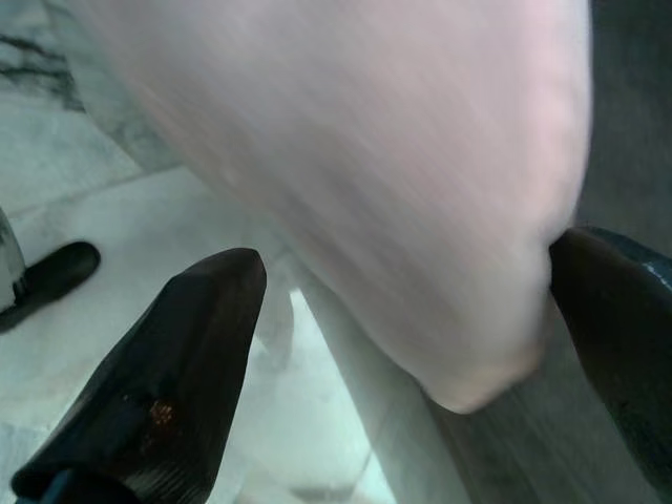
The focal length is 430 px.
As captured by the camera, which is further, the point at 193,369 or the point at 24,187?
the point at 24,187

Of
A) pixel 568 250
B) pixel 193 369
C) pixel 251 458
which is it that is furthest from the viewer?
pixel 251 458

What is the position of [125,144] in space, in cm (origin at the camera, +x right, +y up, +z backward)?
(-36.7, 17.4, -73.0)

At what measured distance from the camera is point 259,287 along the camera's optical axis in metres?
0.093

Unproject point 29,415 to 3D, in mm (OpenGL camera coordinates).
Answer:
(-437, -243, -597)

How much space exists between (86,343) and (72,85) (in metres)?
0.454

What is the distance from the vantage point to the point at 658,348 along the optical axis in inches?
2.59

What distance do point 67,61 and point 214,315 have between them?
895 millimetres

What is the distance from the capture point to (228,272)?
81 mm

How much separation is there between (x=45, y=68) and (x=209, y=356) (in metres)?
0.900

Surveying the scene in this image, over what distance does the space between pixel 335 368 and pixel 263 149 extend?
2.146 ft

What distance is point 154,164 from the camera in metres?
0.730

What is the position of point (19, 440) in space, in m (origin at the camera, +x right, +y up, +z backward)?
(-0.444, -0.274, -0.587)

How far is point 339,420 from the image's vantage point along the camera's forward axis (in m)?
0.678

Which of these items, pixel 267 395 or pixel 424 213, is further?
pixel 267 395

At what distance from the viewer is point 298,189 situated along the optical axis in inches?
3.28

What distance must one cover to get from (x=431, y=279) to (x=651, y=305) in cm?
3.7

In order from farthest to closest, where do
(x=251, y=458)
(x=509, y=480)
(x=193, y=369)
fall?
1. (x=251, y=458)
2. (x=509, y=480)
3. (x=193, y=369)

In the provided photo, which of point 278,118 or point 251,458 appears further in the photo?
point 251,458

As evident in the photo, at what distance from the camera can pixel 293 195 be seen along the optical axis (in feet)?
0.276

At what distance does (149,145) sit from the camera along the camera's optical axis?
0.737 metres

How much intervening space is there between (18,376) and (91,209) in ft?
0.882

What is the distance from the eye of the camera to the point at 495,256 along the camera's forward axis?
8.3 centimetres
